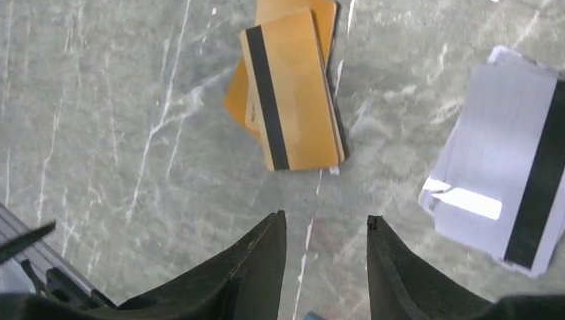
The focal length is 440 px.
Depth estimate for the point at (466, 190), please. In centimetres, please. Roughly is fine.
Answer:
Along the camera's viewing axis, the point at (466, 190) is 20 cm out.
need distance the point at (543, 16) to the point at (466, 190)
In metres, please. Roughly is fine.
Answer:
Going straight from the point at (543, 16) to the point at (466, 190) covers 0.08 m.
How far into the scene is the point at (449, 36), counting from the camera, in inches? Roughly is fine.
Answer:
From the viewpoint of this photo, the point at (449, 36) is 7 in away.
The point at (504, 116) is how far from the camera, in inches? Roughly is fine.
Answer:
From where the picture was taken, the point at (504, 116) is about 7 in away.
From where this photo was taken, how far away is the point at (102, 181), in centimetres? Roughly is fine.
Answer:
The depth of the point at (102, 181) is 44 cm.
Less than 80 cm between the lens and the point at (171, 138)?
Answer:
Yes
